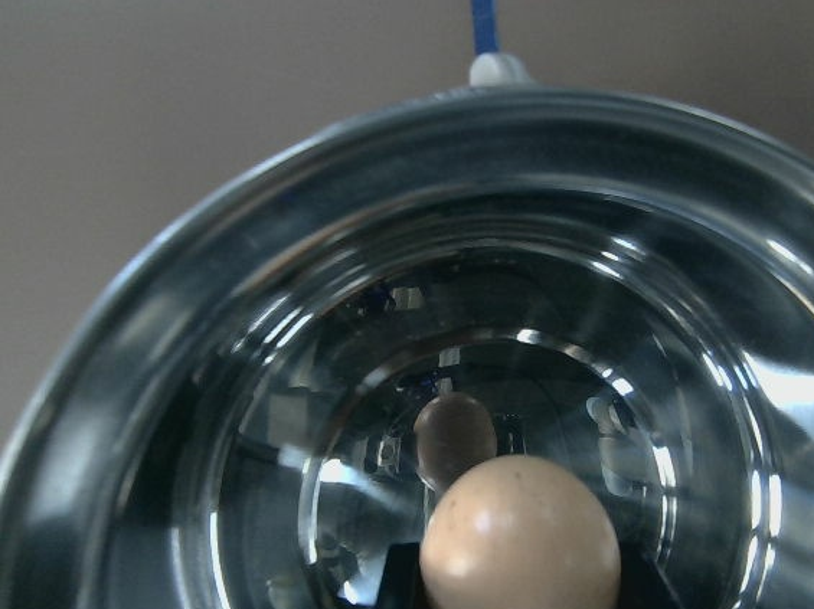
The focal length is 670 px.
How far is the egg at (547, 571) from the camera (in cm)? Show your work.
Real size ≈ 4.2 cm
Opposite edges: (421, 571), (620, 571)
Apparent size = 620 - 421 = 199 px
Depth = focal length * real size / apparent size = 670 * 4.2 / 199 = 14.1 cm
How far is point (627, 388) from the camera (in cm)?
24.5
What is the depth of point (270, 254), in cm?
14.4
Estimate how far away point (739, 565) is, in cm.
23.2
